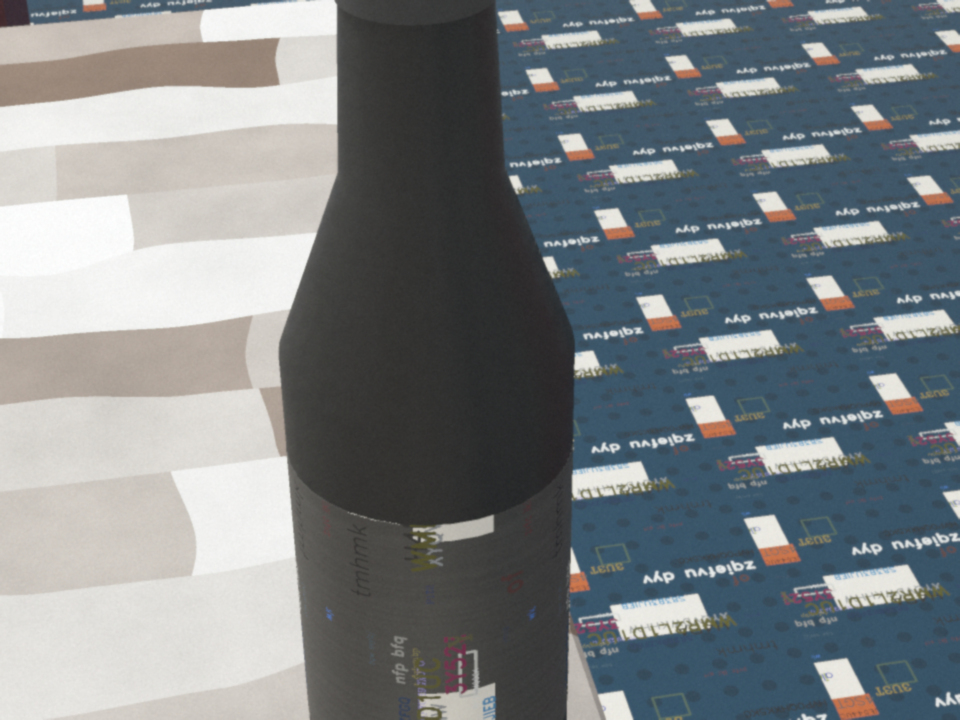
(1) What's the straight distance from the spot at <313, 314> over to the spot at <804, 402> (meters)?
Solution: Taking depth into account, the spot at <313, 314> and the spot at <804, 402> are 1.82 m apart.
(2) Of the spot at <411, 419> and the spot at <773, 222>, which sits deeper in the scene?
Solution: From the camera's viewpoint, the farther of the spot at <411, 419> and the spot at <773, 222> is the spot at <773, 222>.
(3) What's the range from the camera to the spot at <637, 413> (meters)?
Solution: The camera is separated from the spot at <637, 413> by 2.12 m.
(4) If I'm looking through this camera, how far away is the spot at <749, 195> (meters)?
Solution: The camera depth at the spot at <749, 195> is 2.53 m.
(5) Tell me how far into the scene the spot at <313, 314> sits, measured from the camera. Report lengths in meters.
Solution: From where the picture was taken, the spot at <313, 314> is about 0.36 m away.
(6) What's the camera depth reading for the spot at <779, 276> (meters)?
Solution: Judging by eye, the spot at <779, 276> is 2.36 m from the camera.
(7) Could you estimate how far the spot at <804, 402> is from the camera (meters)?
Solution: The distance between the camera and the spot at <804, 402> comes out to 2.13 m.
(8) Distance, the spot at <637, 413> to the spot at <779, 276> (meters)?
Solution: The distance from the spot at <637, 413> to the spot at <779, 276> is 0.35 m.
